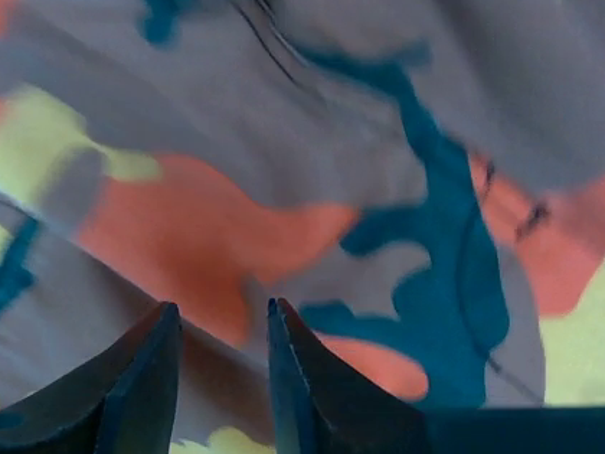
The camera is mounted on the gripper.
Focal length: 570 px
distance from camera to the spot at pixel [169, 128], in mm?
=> 183
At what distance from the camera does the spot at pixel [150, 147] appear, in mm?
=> 175
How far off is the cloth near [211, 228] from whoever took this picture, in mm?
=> 174
